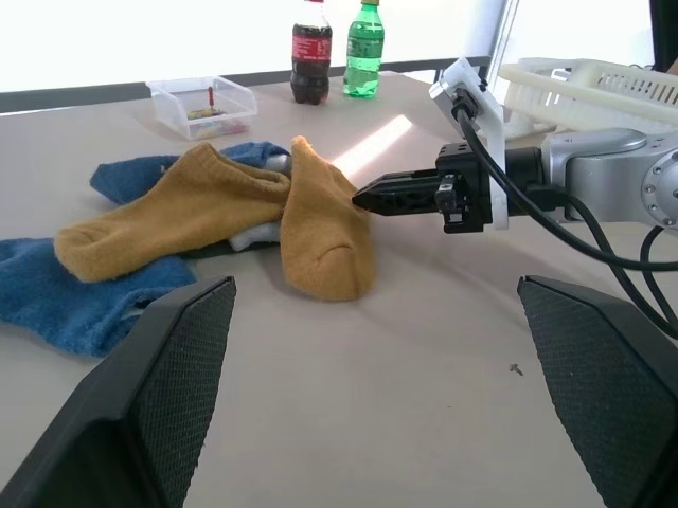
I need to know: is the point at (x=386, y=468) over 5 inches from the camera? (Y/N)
Y
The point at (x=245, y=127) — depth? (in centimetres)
Approx. 51.2 centimetres
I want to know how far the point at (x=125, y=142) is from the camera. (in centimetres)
Approx. 44.9 centimetres
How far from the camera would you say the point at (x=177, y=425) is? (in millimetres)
Approx. 69 millimetres
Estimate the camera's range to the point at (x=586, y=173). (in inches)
Approx. 10.0 inches
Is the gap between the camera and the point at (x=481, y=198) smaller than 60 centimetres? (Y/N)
Y
